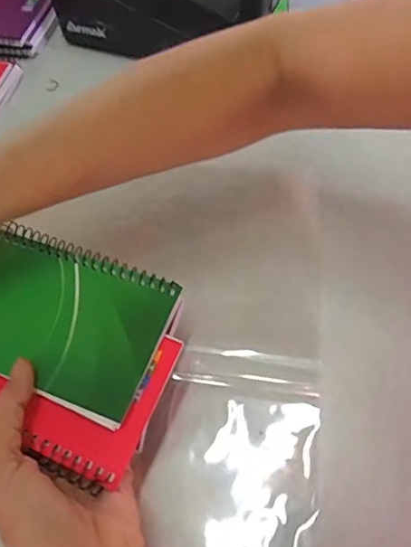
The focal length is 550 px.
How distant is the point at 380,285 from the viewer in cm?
36.3

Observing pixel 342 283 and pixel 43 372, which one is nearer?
pixel 43 372

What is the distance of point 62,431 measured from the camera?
295 millimetres

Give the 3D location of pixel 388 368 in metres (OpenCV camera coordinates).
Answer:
(0.108, 0.055, 0.337)

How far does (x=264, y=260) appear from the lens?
0.383 m

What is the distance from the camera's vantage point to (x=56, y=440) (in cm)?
29.3

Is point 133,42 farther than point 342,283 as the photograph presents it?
Yes

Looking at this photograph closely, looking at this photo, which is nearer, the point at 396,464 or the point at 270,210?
the point at 396,464

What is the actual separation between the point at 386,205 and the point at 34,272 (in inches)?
9.52

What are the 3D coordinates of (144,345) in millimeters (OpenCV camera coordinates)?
(-34, 39, 309)

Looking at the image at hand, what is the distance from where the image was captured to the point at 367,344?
0.346 meters

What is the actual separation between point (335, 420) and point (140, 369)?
0.116 meters

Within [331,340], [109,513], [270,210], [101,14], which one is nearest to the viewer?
[109,513]

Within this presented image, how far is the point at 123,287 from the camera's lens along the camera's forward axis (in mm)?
322

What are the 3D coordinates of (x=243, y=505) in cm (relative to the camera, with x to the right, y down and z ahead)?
(2.0, 12.3, 31.0)

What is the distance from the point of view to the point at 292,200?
39.7 centimetres

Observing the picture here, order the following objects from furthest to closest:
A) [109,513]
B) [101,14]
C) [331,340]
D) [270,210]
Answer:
1. [101,14]
2. [270,210]
3. [331,340]
4. [109,513]

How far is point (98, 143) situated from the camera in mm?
295

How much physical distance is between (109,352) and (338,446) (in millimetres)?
138

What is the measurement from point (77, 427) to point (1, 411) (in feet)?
0.131

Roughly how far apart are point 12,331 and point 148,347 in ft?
0.265

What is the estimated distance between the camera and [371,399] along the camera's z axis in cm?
33.0

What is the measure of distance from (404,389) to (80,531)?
0.192 m
